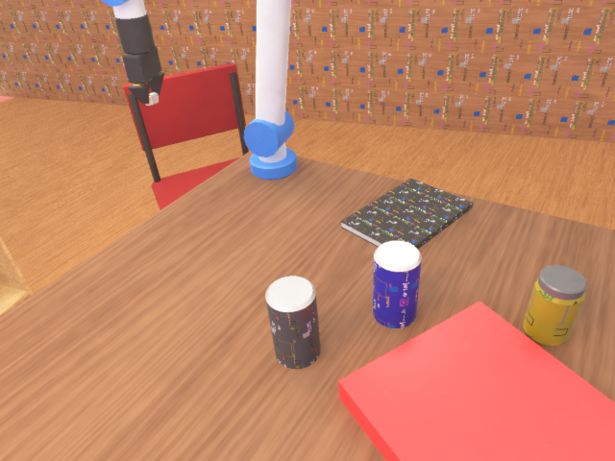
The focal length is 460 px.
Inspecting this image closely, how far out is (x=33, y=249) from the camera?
7.642 feet

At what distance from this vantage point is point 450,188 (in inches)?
98.91

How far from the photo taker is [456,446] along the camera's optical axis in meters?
0.50

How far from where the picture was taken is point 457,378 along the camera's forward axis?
1.870 ft

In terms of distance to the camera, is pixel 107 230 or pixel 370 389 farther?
pixel 107 230

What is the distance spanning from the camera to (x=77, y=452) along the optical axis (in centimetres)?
56.7

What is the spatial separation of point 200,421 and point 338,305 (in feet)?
0.88

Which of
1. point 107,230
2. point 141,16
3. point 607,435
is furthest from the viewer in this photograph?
point 107,230

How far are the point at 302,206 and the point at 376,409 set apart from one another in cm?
52.2

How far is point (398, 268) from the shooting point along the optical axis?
619 millimetres

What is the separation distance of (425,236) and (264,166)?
418mm

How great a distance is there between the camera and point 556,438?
50.1 cm

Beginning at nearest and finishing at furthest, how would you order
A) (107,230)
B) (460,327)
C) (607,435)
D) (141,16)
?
(607,435), (460,327), (141,16), (107,230)

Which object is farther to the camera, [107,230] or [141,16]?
[107,230]

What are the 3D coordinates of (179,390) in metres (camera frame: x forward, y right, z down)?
(0.630, -0.176, 0.219)

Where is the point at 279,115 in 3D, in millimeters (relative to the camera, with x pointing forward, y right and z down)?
(1018, -63, -254)

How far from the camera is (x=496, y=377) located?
1.861 ft

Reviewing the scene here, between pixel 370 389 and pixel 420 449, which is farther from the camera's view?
pixel 370 389

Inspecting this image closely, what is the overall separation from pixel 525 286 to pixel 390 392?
32.7 cm

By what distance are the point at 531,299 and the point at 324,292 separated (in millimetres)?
311

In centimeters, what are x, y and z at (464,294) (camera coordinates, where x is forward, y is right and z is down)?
(73.9, 25.2, 10.3)

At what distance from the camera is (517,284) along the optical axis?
2.454ft

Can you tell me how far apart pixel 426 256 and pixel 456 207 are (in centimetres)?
15.6
